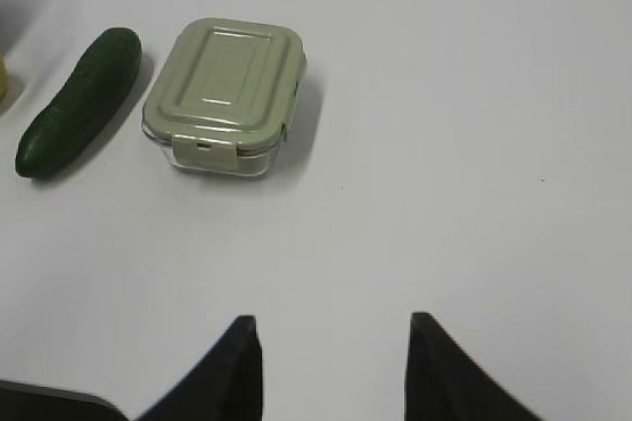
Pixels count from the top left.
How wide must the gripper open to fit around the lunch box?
approximately 106mm

